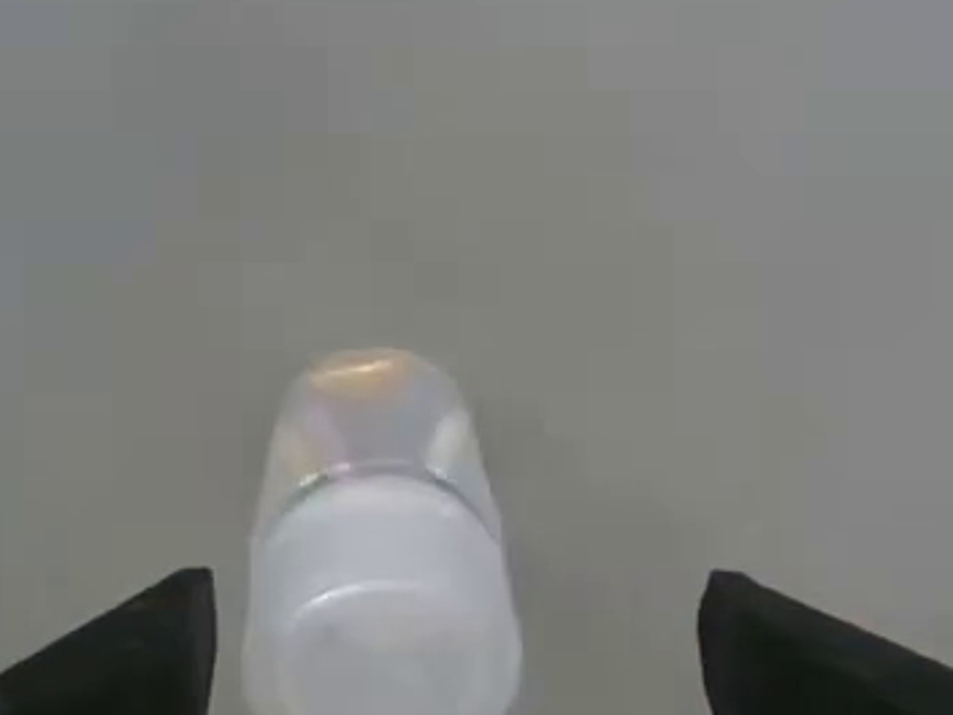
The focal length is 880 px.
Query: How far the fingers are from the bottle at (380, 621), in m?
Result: 0.015 m.
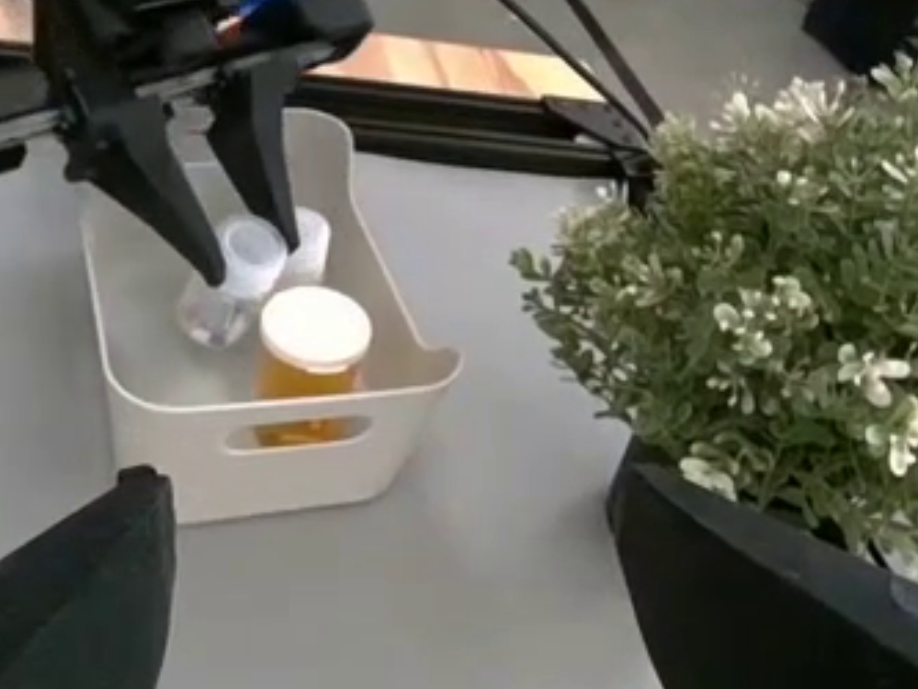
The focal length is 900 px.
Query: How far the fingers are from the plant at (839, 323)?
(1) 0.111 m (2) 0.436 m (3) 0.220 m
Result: 3
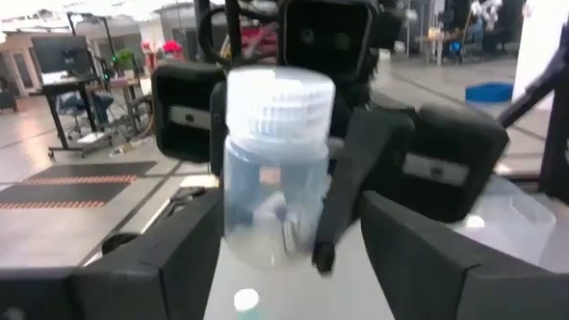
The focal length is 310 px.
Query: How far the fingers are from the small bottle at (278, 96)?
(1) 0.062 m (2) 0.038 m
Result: 2
